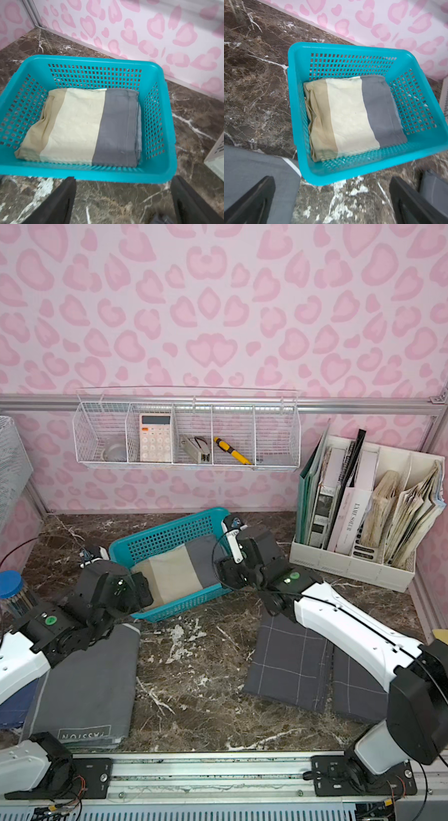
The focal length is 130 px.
jaw tip to the basket at [91, 59] distance: 11.9 in.
the pillowcase at [83, 126] left/right of gripper: Left.
approach-axis distance from fingertips to the pillowcase at [83, 126]: 8.6 in.
